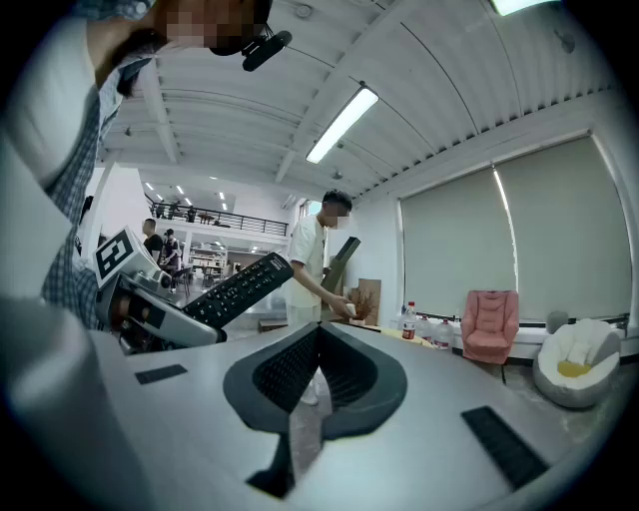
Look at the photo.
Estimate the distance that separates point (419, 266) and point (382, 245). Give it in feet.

2.7 feet

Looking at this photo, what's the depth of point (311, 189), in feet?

10.1 feet

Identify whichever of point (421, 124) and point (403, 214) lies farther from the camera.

point (403, 214)

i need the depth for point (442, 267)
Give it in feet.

6.4 feet

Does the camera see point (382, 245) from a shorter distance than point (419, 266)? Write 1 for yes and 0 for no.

0

